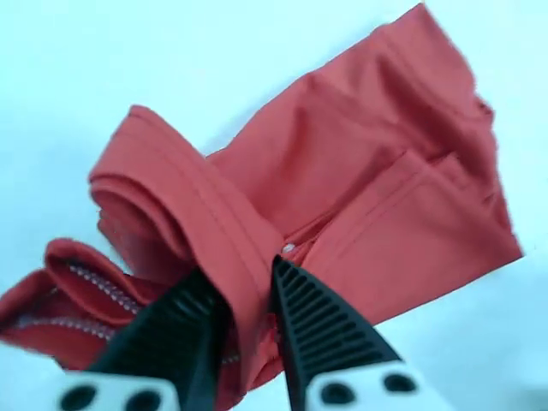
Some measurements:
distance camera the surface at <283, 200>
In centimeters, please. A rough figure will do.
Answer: 20 centimeters
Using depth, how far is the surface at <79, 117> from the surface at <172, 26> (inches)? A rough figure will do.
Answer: 3 inches
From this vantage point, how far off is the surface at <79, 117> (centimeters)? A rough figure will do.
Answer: 22 centimeters
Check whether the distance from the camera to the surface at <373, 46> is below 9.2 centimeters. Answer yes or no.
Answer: no
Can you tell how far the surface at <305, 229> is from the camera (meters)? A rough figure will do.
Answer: 0.20 meters
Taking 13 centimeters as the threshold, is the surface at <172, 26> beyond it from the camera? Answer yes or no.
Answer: yes
